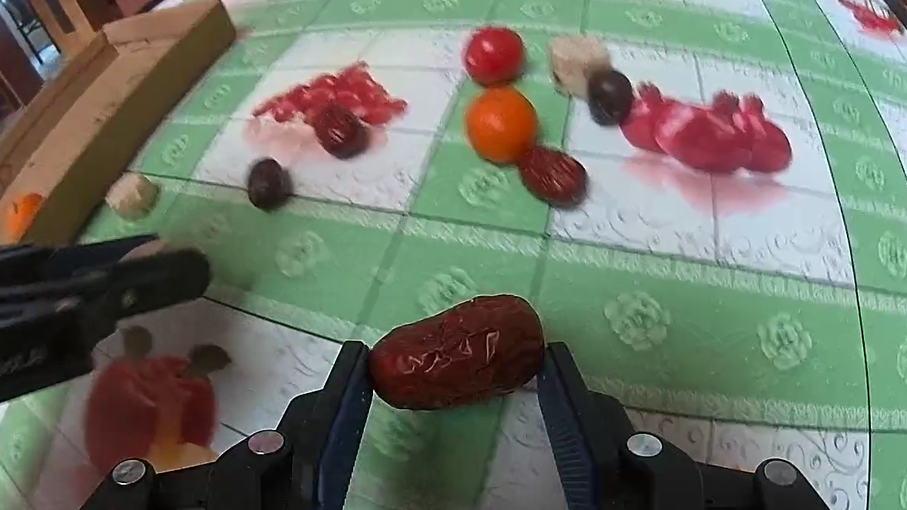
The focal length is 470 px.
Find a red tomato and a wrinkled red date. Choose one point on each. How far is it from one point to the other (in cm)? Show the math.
Red tomato: pixel (493, 56), depth ~ 21.3 cm
Wrinkled red date: pixel (476, 351), depth ~ 10.9 cm
Offset across the image ~ 11.2 cm
Depth offset = 21.3 - 10.9 = 10.4 cm
Distance = sqrt(offset across the image**2 + depth offset**2) = sqrt(11.2**2 + 10.4**2) = 15.3 cm
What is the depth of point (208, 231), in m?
0.207
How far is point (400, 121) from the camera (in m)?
0.227
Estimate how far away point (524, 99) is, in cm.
18.9
